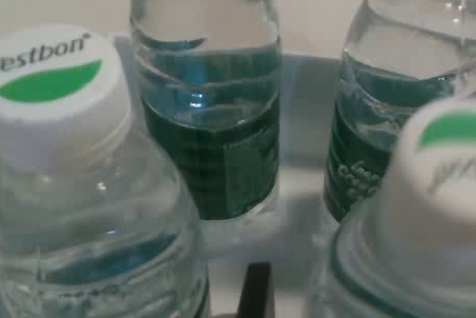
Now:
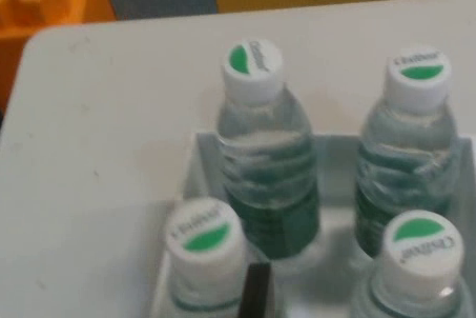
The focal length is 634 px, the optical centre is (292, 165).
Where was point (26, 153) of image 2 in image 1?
out of view
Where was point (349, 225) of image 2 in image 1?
[317, 190]
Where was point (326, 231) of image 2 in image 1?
[284, 196]
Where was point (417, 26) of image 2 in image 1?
out of view
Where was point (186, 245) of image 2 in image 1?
[5, 91]
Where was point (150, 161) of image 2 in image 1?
hidden
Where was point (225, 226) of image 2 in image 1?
[93, 69]
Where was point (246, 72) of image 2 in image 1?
out of view
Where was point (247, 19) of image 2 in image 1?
out of view
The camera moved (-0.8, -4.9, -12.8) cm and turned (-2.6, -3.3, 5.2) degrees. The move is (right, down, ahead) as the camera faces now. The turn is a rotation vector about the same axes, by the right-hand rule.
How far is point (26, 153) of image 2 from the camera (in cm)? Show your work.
Same point in image 1: out of view, so can't triangulate
Estimated depth ≈ 54.4 cm
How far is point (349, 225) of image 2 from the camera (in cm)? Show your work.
Same point in image 1: (317, 190)
Lens distortion: small
Corrected for the turn = (317, 190) rotated by (2.6, 3.3, -5.2) degrees = (354, 157)
Parallax in y = 157 − 225 = -68 px
Pixels from centre = 157 − 165 = -8 px
Depth = (focal length × move down − pixels from centre × move ahead) / parallax = (634 × (-4.9) − (-8) × (-12.8)) / (-68) = (-3106.6 − 102.4) / (-68) = -3209 / (-68) = 47.2 cm
